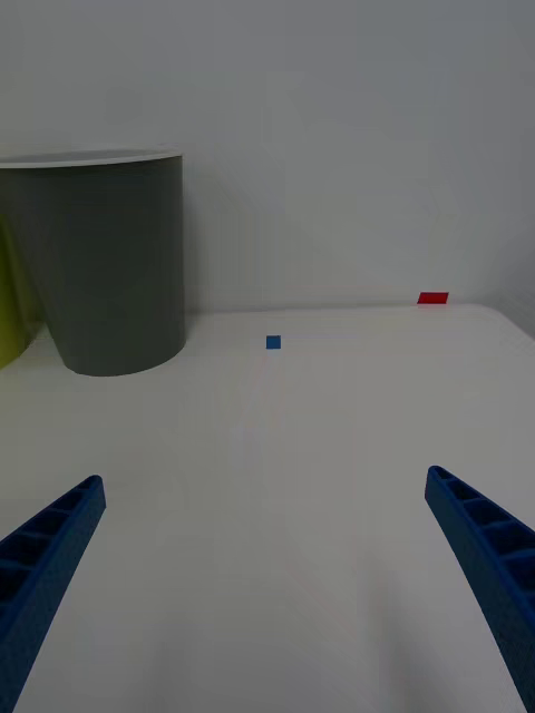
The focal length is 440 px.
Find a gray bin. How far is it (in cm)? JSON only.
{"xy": [105, 267], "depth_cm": 43.8}
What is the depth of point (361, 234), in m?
0.620
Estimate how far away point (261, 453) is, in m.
0.386
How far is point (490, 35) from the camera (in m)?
0.503
